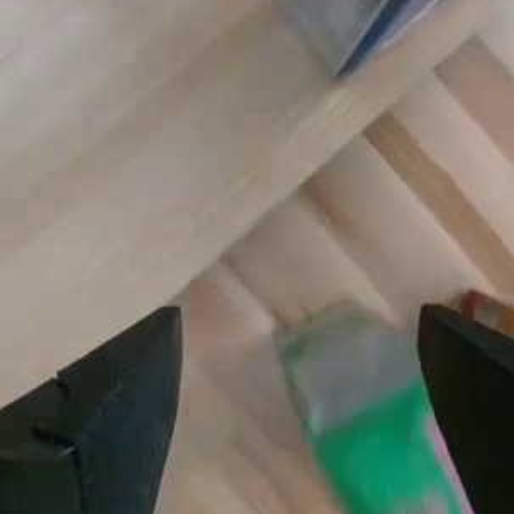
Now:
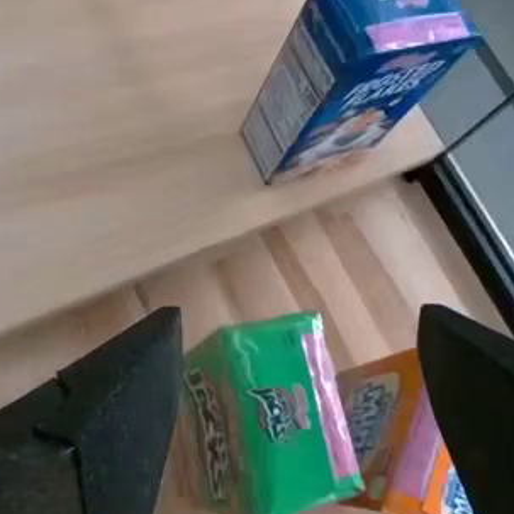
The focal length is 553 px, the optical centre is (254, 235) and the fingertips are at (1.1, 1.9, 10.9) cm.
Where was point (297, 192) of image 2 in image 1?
[387, 76]
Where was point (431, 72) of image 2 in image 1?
out of view
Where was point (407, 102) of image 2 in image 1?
out of view
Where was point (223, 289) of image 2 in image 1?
[322, 216]
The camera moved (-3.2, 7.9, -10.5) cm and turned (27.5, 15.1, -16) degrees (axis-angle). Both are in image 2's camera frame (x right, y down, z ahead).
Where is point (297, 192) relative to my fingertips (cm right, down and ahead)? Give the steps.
Same point in image 1: (387, 76)
Lens distortion: small
Corrected for the turn = (387, 76) rotated by (-27.5, -15.1, 16) degrees = (237, 367)
Parallax in y = 367 - 192 = 175 px
Pixels from centre = 367 - 235 = 132 px
Depth = (focal length * move down - pixels from centre * move ahead) / parallax = (553 * 7.9 - 132 * (-10.5)) / 175 = (4368.7 - (-1386)) / 175 = 5754.7 / 175 = 32.9 cm
Right of the camera = (x - centre x) * depth / focal length = (297 - 254) * 32.9 / 553 = 2.6 cm
Down from the camera = (y - centre y) * depth / focal length = (192 - 235) * 32.9 / 553 = -2.6 cm
From the fingertips = (right, down, depth) - fingertips = (2.6, -2.6, 32.9) - (1.1, 1.9, 10.9) = (1.5, -4.5, 22.0) cm
If I closed now, would that point be between the fingertips? no
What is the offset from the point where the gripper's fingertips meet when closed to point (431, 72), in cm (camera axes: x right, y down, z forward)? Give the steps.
Same point in image 1: out of view, so can't triangulate
Estimated depth: about 26.4 cm
Right of the camera = (x - centre x) * depth / focal length = (431 - 254) * 26.4 / 553 = 8.4 cm
Down from the camera = (y - centre y) * depth / focal length = (72 - 235) * 26.4 / 553 = -7.8 cm
From the fingertips = (right, down, depth) - fingertips = (8.4, -7.8, 26.4) - (1.1, 1.9, 10.9) = (7.3, -9.7, 15.5) cm
If I closed now, would that point be between the fingertips? no
